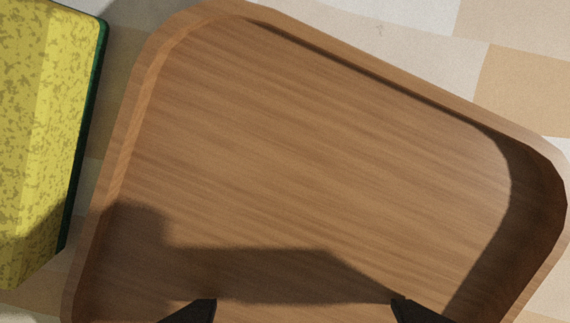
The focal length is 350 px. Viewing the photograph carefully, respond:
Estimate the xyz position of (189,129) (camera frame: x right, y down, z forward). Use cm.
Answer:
(-3.6, -1.2, 13.1)

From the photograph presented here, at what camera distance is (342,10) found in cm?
12.2

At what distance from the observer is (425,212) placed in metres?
0.14

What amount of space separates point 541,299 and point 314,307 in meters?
0.10

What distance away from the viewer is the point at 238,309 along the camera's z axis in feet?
0.50

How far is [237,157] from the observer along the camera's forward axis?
0.438ft

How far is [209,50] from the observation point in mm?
123

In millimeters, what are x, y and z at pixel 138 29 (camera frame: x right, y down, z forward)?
(-52, -47, 124)

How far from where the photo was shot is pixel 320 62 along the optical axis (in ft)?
0.41

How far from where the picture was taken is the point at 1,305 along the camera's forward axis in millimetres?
156

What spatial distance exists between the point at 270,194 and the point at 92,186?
0.07 metres

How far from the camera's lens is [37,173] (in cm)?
11.0

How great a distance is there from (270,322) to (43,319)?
10.2 centimetres
